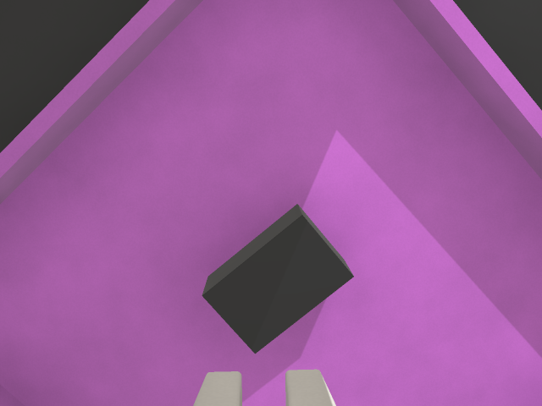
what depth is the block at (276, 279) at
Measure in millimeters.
It's about 222 mm away.
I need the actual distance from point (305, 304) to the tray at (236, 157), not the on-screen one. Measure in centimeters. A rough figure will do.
Just about 8 cm.
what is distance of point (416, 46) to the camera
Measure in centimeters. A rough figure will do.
Roughly 23 cm.
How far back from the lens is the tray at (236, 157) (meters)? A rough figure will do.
About 0.24 m.
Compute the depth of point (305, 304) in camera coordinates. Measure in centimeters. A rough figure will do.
22 cm from the camera.
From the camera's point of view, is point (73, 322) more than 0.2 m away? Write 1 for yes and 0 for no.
1
